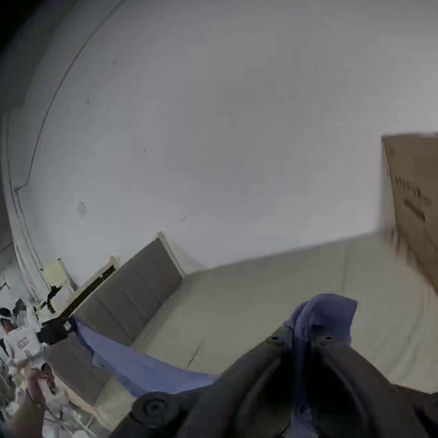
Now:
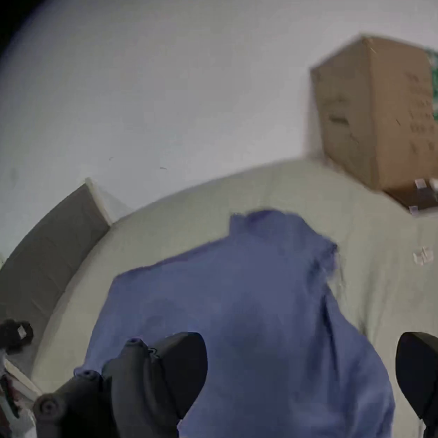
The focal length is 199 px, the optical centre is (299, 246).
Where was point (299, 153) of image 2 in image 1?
[371, 229]
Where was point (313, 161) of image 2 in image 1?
[385, 241]
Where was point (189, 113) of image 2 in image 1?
[261, 187]
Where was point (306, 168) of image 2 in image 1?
[378, 253]
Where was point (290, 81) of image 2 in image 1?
[361, 155]
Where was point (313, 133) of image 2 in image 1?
[386, 210]
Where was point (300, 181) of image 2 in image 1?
[371, 272]
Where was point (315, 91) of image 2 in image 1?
[387, 165]
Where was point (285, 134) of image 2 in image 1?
[358, 211]
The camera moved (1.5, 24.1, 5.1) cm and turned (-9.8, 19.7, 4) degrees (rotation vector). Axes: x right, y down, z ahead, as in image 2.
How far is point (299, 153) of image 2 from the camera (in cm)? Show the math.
In image 1: (371, 229)
Lens distortion: too large to triangulate
Depth by eye ≈ 107.2 cm
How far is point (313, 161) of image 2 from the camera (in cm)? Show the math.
In image 1: (385, 241)
Lens distortion: too large to triangulate
Depth by eye ≈ 110.2 cm
